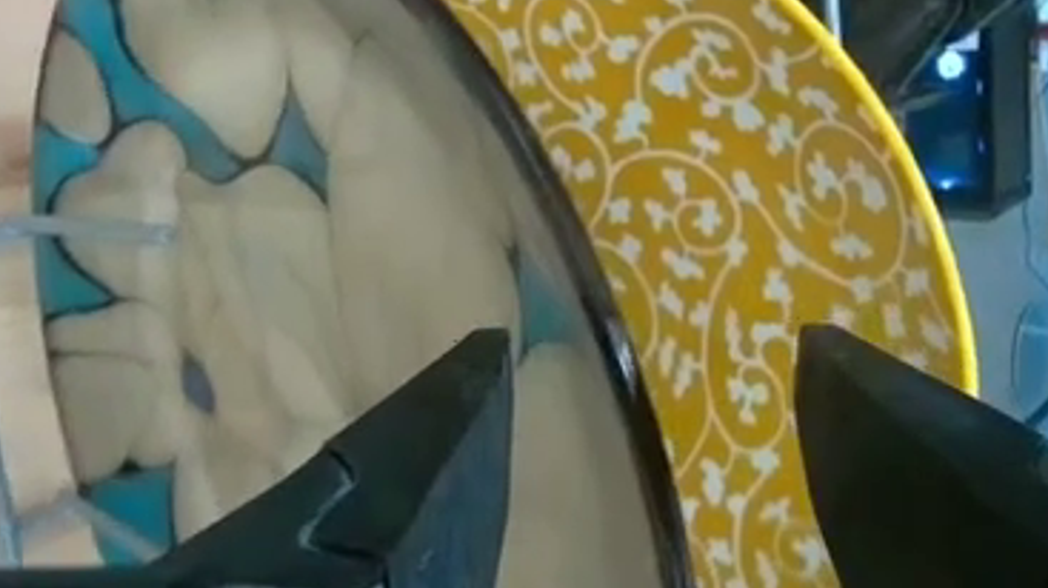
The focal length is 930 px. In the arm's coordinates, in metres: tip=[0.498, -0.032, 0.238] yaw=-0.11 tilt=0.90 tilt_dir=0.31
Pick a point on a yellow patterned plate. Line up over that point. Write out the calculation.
Yellow patterned plate: at (729, 155)
Spot straight below the gripper: (556, 345)
Gap right in the image ~ 0.077 m
Gap up in the image ~ 0.027 m
Image right, in the arm's axes = (cos(yaw), sin(yaw)) = (cos(-0.11), sin(-0.11)) = (0.994, -0.110)
Image up, in the arm's axes = (-sin(yaw), cos(yaw)) = (0.110, 0.994)
Move = gap right * image right + gap up * image up = 0.077 * (0.994, -0.110) + 0.027 * (0.110, 0.994) = (0.080, 0.018) m
Target = tip + move = (0.498, -0.032) + (0.080, 0.018) = (0.578, -0.014) m
Distance to move = sqrt(0.080**2 + 0.018**2) = 0.082 m
Lined up before the move (within 0.02 m)? 0.082 >= 0.02, so no
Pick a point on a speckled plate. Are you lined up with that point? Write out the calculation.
Speckled plate: at (281, 115)
Spot straight below the gripper: (556, 345)
Gap right in the image ~ 0.003 m
Gap up in the image ~ 0.034 m
Image right, in the arm's axes = (cos(yaw), sin(yaw)) = (cos(-0.11), sin(-0.11)) = (0.994, -0.110)
Image up, in the arm's axes = (-sin(yaw), cos(yaw)) = (0.110, 0.994)
Move = gap right * image right + gap up * image up = 0.003 * (0.994, -0.110) + 0.034 * (0.110, 0.994) = (0.007, 0.033) m
Target = tip + move = (0.498, -0.032) + (0.007, 0.033) = (0.505, 0.001) m
Distance to move = sqrt(0.007**2 + 0.033**2) = 0.034 m
Lined up (within 0.02 m)? 0.034 >= 0.02, so no
